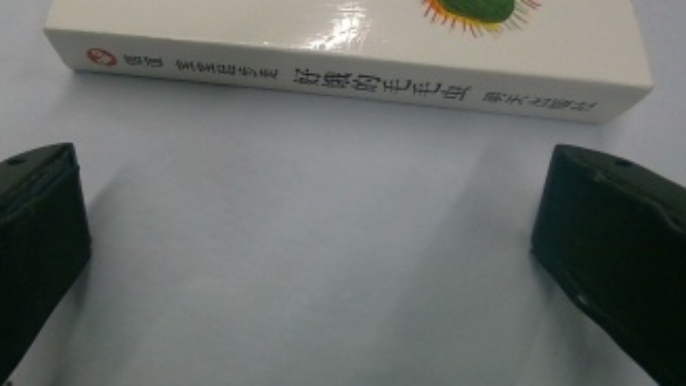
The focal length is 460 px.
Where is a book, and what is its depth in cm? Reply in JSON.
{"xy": [340, 11], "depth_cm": 10.6}
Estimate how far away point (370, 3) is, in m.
0.107
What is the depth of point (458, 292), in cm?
9.4
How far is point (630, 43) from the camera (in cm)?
10.4
